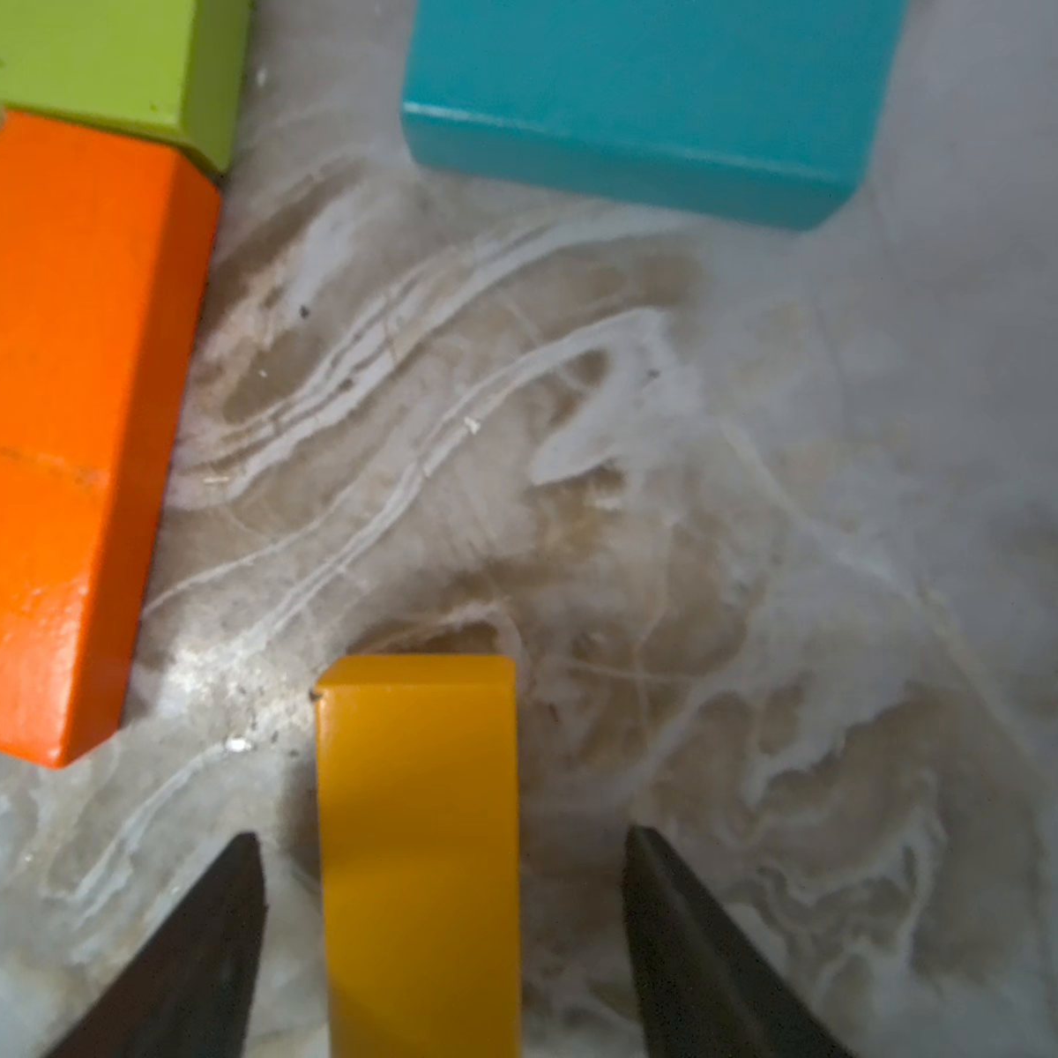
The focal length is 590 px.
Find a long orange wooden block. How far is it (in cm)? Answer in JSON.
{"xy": [63, 430], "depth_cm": 8.7}
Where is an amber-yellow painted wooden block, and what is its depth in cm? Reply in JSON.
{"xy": [417, 733], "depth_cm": 8.1}
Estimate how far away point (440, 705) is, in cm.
8.1
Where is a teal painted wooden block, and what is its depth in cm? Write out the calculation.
Position in the image: (638, 102)
Endpoints: (401, 115), (878, 115)
Size in the image = 878 - 401 = 477 px
Real size ≈ 5.9 cm
Depth = focal length · real size / size in the image = 590 · 5.9 / 477 = 7.3 cm
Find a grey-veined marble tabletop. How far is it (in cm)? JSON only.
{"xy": [804, 551], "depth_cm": 9.0}
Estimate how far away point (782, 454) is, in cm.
9.0
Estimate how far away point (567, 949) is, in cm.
9.9
